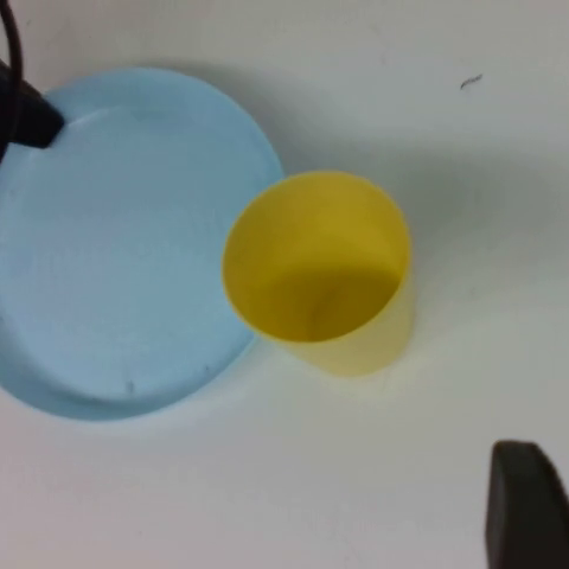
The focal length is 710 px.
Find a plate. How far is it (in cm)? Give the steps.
Pixel: (115, 237)
Edge pixels: (82, 418), (146, 69)
Size in the image = √((146 - 82)² + (418 - 69)²) = 355 px
Actual size ≈ 20.5 cm
Distance from the camera = focal length × actual size / size in the image = 710 × 20.5 / 355 = 41.0 cm
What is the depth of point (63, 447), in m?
0.371
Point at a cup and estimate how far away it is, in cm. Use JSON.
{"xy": [317, 254], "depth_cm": 34.2}
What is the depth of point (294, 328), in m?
0.346
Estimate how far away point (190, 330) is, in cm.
37.6
